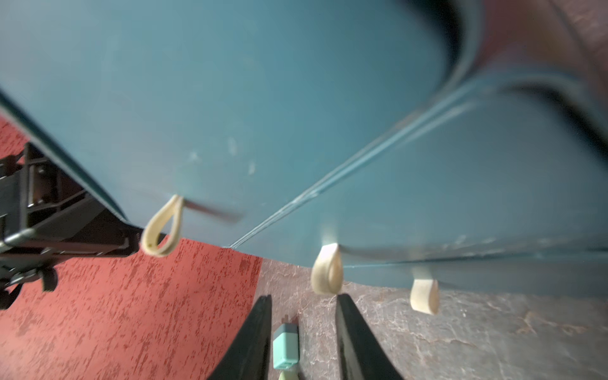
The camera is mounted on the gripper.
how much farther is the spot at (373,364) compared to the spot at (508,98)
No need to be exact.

1 inch

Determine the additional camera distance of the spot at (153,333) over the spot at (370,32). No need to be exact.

19 inches

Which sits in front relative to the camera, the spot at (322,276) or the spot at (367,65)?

The spot at (367,65)

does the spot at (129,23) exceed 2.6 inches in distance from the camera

No

